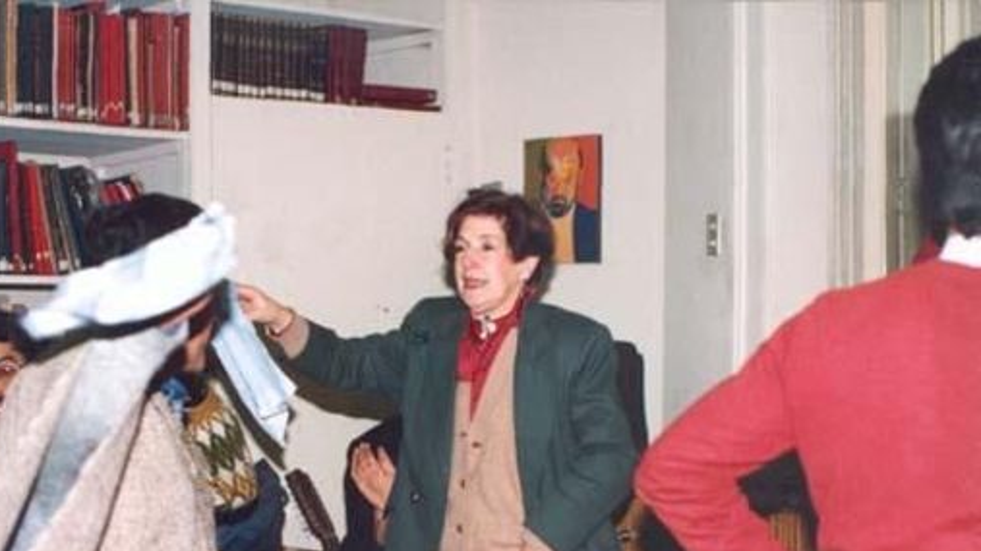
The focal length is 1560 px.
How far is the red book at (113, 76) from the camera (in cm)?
371.5
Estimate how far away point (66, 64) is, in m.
3.64
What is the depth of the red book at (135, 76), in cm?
374.4
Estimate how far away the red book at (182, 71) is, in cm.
380.7
